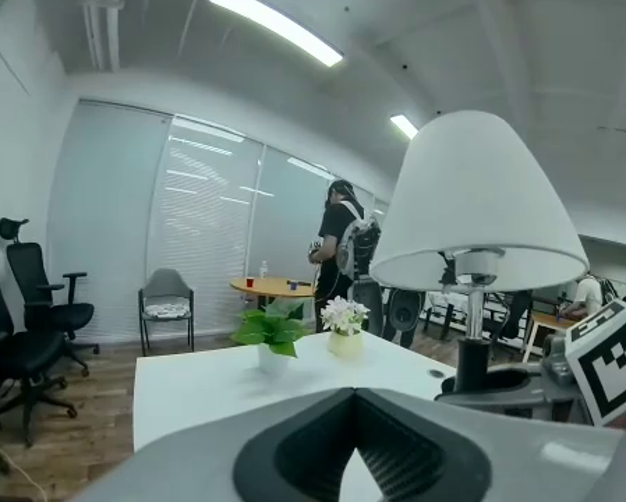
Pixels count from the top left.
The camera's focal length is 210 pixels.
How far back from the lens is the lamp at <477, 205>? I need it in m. Approximately 0.11 metres
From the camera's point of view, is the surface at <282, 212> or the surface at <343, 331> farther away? The surface at <282, 212>
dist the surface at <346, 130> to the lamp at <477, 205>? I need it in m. Approximately 3.53 metres
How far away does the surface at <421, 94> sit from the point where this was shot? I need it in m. Approximately 2.33 metres
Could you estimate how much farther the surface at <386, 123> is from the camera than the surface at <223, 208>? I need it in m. Approximately 0.78 metres
